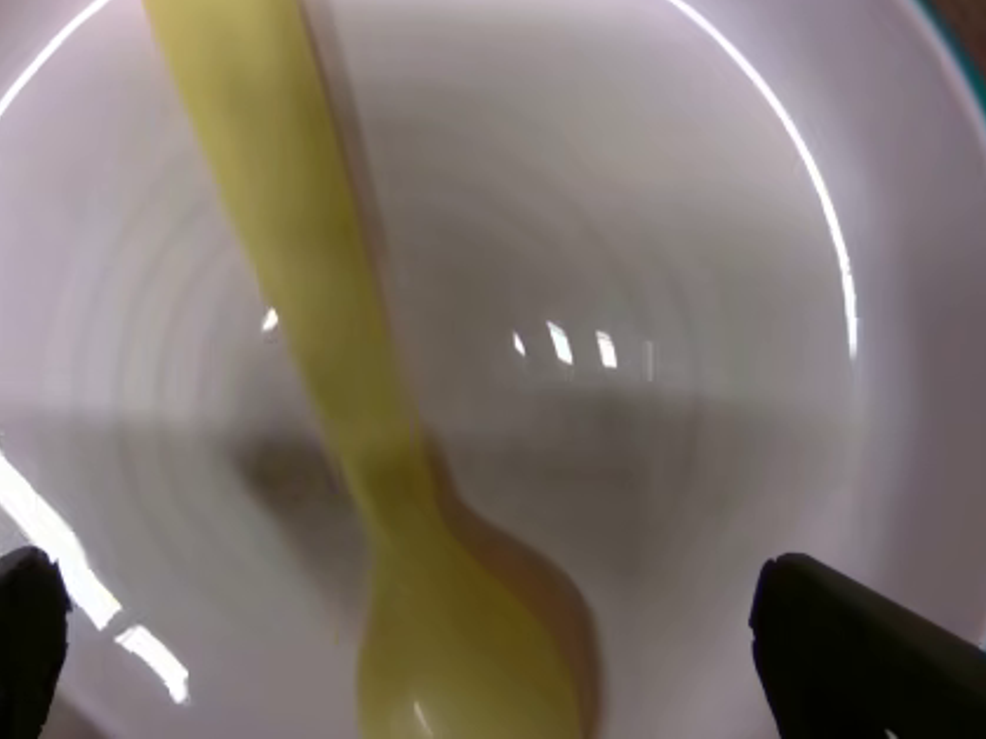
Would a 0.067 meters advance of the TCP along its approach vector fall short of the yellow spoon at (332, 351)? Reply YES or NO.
NO
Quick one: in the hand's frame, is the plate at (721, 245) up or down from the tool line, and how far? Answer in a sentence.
It's 0.030 meters up in the gripper's frame.
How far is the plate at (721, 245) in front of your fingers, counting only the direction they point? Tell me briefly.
0.046 meters.
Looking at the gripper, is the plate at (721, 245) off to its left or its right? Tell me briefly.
Right.
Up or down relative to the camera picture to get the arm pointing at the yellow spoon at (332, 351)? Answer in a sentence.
Shift up.
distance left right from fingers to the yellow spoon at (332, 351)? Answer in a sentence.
It's 0.013 meters left.
